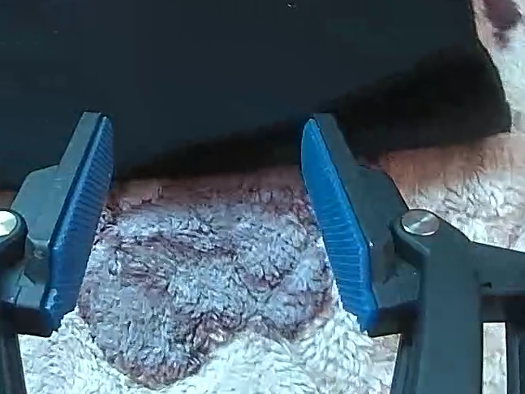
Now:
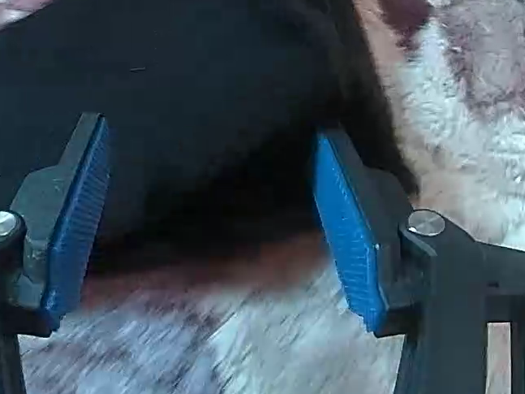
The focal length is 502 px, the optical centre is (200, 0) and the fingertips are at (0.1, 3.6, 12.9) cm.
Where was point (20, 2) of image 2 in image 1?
out of view
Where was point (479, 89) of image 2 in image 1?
out of view
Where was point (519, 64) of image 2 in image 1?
out of view
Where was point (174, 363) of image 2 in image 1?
[279, 262]
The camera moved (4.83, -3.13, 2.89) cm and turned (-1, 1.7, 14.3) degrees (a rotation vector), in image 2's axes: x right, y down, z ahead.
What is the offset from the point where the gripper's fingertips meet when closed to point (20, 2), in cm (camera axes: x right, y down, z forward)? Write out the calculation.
Match in image 1: out of view, so can't triangulate
Estimated depth ≈ 26.1 cm
Right of the camera ≈ -9.8 cm
Down from the camera ≈ 0.1 cm
Offset = (right, down, depth) − fingertips = (-9.8, 0.1, 26.1) − (0.1, 3.6, 12.9) = (-9.9, -3.5, 13.2) cm
Would closing now pinch that exact spot? no
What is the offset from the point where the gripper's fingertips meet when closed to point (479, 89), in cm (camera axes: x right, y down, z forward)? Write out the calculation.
Match in image 1: out of view, so can't triangulate
Estimated depth ≈ 12.6 cm
Right of the camera ≈ 8.0 cm
Down from the camera ≈ 2.6 cm
Offset = (right, down, depth) − fingertips = (8.0, 2.6, 12.6) − (0.1, 3.6, 12.9) = (7.9, -1.0, -0.3) cm
Would closing now pinch that exact spot? no
